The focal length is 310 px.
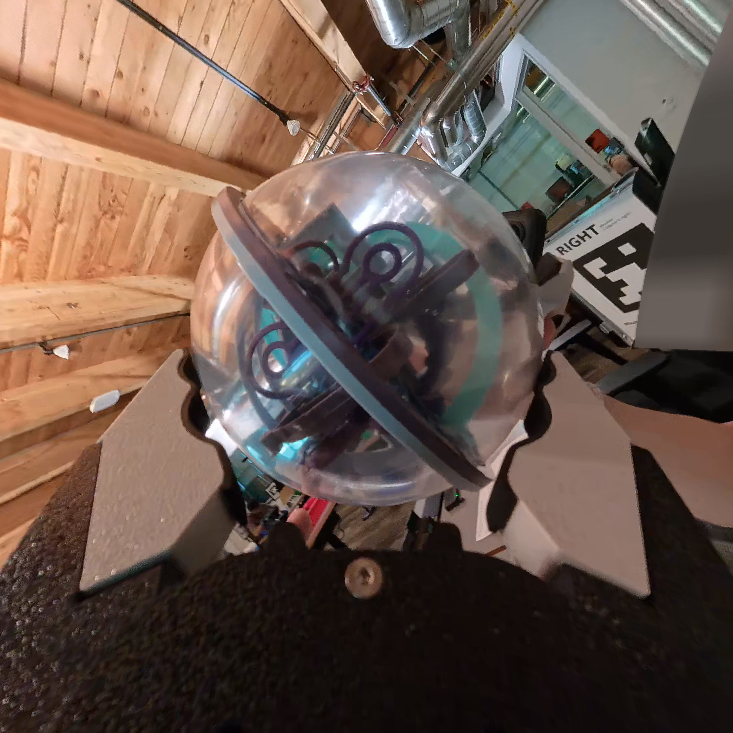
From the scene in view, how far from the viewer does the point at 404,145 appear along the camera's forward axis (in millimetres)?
3210

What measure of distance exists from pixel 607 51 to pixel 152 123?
3709mm

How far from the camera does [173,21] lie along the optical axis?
174.6cm

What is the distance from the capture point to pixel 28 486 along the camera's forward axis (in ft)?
10.99

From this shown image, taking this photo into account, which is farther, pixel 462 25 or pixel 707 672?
pixel 462 25

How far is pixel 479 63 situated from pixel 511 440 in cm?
348.0

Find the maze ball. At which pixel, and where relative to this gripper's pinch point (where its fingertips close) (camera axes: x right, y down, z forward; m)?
(367, 329), offset (0.000, 0.003, -0.059)

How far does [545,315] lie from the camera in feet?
0.50

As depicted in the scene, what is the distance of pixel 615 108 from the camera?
2.76 m

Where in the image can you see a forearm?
[654,444]

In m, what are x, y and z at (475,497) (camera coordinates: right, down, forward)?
(0.365, 0.438, 1.028)

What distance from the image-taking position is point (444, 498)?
1146 mm

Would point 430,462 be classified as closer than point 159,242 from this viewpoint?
Yes

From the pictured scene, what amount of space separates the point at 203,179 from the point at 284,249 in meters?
2.72

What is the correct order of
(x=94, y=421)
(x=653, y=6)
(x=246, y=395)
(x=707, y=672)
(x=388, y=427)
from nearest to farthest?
1. (x=707, y=672)
2. (x=388, y=427)
3. (x=246, y=395)
4. (x=653, y=6)
5. (x=94, y=421)

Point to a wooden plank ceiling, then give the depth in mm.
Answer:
(105,73), 1692 mm

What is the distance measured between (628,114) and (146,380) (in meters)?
5.56

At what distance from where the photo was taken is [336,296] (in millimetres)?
94

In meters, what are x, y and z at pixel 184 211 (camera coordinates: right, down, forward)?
(-1.630, -1.388, 2.750)

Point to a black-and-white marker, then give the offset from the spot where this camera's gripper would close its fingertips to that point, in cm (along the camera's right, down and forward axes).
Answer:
(611,265), offset (44.3, -16.8, 40.5)

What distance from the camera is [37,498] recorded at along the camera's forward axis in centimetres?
417.8
